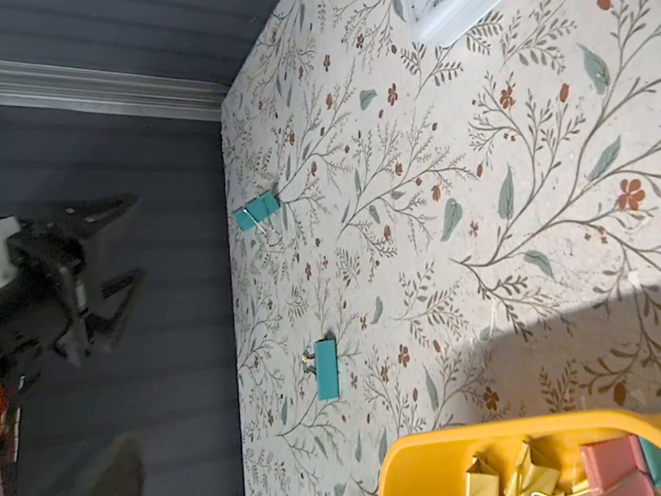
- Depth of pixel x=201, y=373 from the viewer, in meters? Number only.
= 0.885
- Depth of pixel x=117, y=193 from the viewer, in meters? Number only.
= 0.898
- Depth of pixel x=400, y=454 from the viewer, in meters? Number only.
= 0.362
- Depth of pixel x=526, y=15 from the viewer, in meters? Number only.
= 0.326
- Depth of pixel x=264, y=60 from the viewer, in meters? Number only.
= 0.770
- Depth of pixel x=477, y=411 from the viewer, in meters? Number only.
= 0.392
